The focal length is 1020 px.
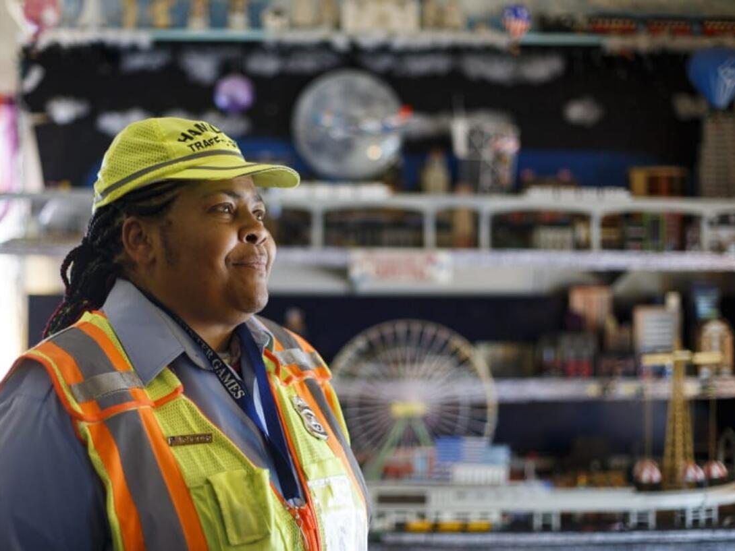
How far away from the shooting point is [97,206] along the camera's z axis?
1.46 m

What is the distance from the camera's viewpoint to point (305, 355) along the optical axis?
165 centimetres

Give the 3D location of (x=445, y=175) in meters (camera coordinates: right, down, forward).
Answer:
(0.34, -0.43, 4.42)

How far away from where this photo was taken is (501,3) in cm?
462

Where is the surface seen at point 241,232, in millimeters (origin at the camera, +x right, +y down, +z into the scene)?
(-173, -60, 1413)

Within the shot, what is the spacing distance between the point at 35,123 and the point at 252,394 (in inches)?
134

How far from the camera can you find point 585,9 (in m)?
4.60

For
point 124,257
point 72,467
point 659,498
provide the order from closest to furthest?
point 72,467 → point 124,257 → point 659,498

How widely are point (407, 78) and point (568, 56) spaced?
0.73 metres

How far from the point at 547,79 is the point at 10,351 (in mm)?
2645

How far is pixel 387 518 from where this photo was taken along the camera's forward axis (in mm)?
3990

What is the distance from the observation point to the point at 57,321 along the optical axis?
1.53 m

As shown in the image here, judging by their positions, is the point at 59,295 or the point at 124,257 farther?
the point at 59,295

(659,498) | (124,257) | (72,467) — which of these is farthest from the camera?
(659,498)

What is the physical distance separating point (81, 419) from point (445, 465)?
3.19 meters

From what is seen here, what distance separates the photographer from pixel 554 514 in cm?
404

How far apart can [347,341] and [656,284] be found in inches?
56.4

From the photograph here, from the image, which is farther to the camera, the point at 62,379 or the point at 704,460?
the point at 704,460

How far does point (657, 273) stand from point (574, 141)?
0.71 m

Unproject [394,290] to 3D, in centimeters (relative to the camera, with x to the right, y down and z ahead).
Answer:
(12, 7, 459)

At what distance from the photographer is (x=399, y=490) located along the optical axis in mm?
4027

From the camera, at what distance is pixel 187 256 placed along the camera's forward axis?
4.58ft

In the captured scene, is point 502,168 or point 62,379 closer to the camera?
point 62,379
